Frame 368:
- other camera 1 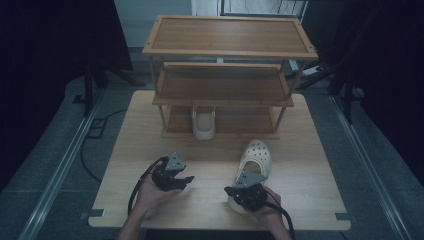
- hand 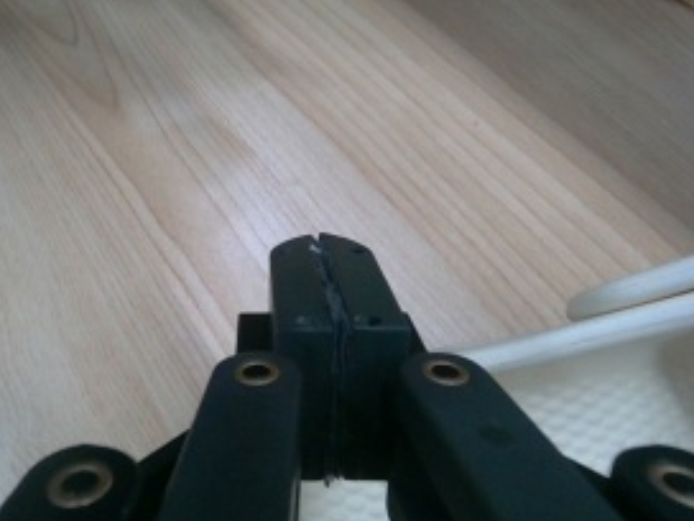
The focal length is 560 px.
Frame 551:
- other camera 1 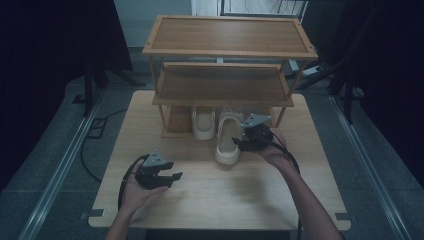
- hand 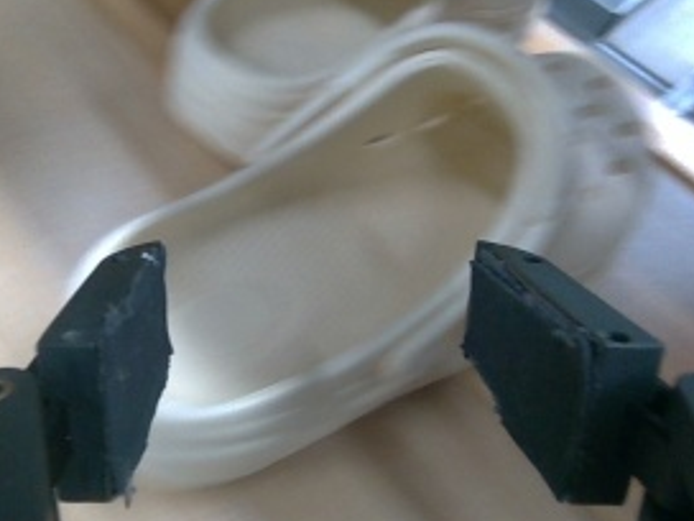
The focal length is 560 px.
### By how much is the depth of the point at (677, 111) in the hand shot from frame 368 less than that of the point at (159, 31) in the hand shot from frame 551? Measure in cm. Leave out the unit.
6.9

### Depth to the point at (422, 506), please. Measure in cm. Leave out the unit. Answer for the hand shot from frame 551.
20.8

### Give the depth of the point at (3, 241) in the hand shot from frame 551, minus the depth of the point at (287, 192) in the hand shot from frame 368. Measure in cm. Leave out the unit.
2.8

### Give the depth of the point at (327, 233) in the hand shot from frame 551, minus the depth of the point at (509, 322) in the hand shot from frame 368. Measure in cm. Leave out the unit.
6.4

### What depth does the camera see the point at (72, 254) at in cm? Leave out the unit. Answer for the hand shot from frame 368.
16.2

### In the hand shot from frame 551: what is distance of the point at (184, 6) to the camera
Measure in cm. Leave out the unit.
31.1

